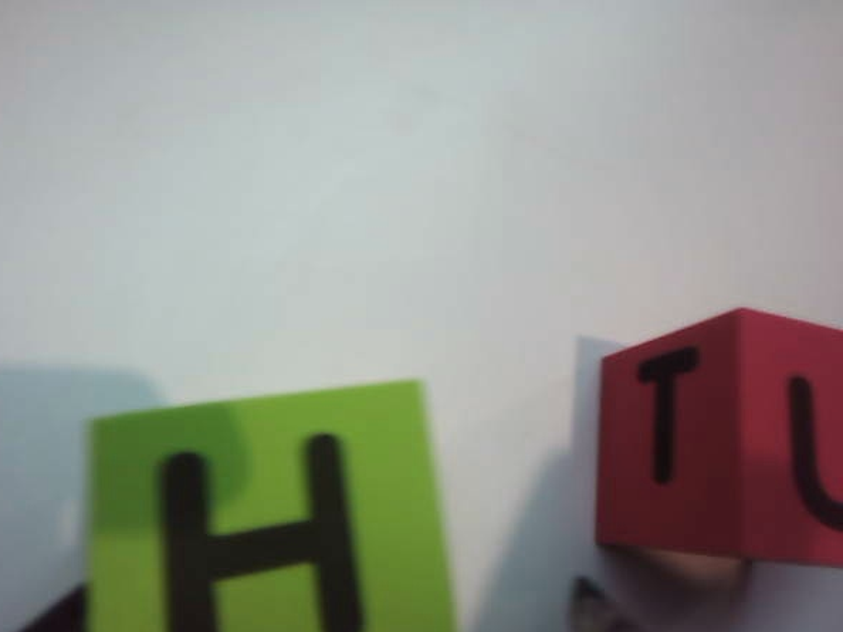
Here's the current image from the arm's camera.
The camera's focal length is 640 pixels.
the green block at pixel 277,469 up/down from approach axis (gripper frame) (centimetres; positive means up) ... +1.5
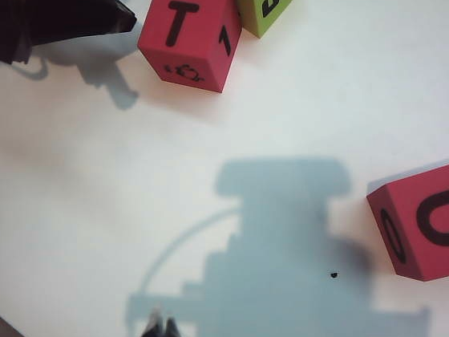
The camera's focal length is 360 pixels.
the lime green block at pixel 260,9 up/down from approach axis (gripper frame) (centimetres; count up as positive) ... +5.4
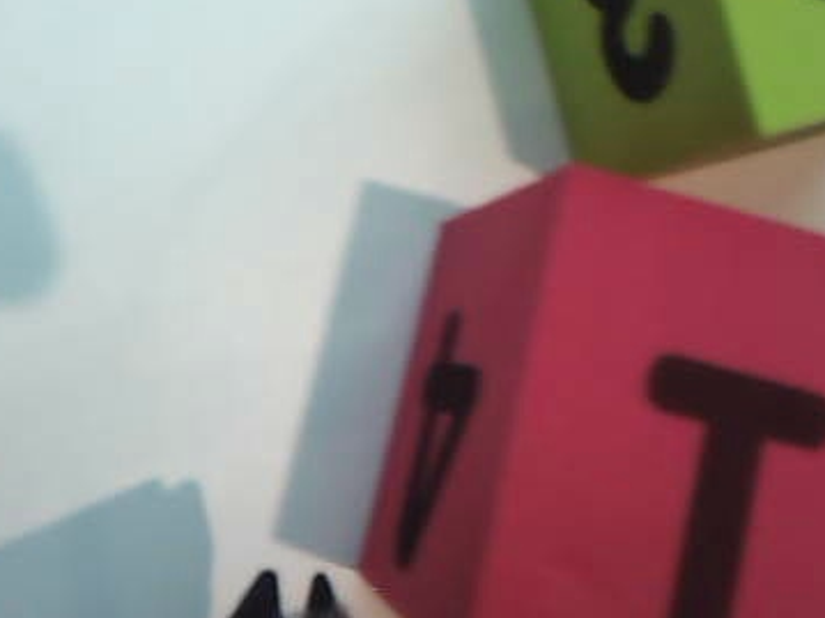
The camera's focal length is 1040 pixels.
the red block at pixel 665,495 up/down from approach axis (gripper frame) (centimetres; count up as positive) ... +0.4
